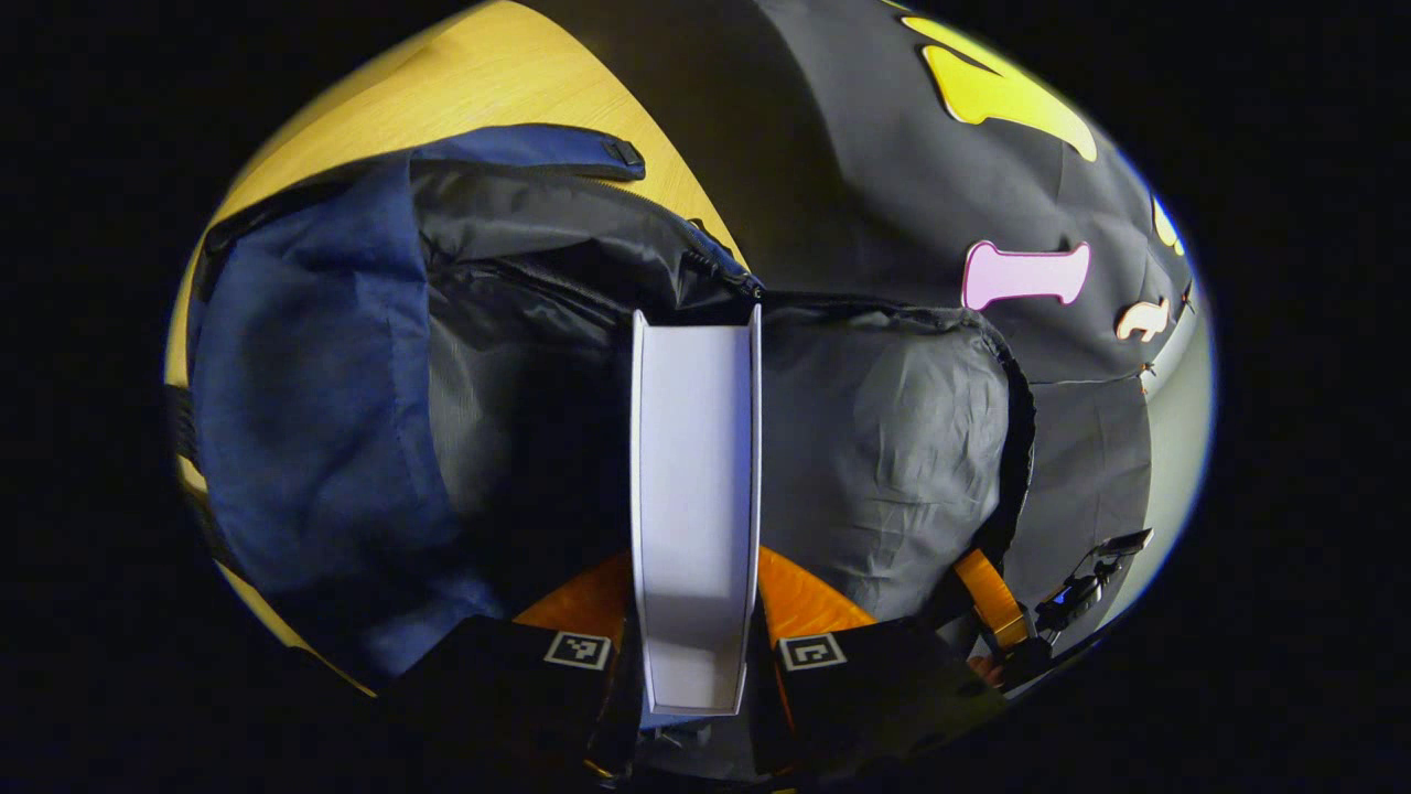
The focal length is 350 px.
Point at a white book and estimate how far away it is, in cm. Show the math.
Location: (697, 507)
Edge pixels: (629, 516), (760, 516)
Span in pixels = 760 − 629 = 131 px
Physical span ≈ 3.6 cm
Distance from the camera = focal length × physical span ÷ span in pixels = 350 × 3.6 ÷ 131 = 9.6 cm
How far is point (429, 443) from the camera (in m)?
0.097
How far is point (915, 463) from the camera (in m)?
0.154
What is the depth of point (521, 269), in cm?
12.0
